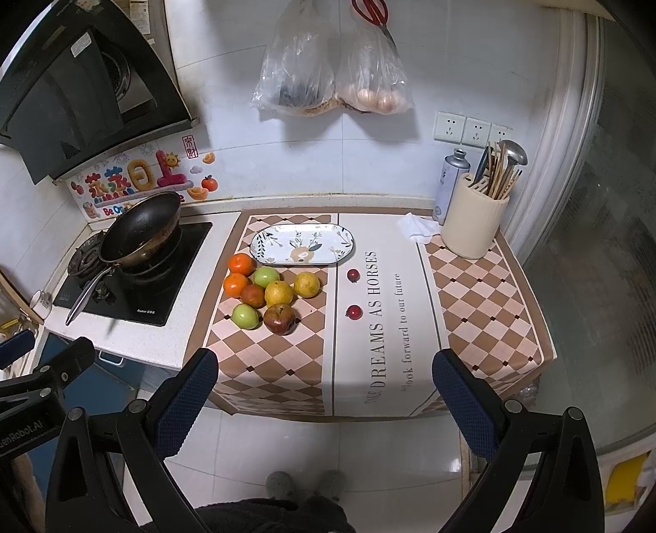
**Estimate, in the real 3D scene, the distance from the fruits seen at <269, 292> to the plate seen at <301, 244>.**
202 millimetres

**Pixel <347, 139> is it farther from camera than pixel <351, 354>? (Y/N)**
Y

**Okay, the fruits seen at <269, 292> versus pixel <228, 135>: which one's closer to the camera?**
the fruits seen at <269, 292>

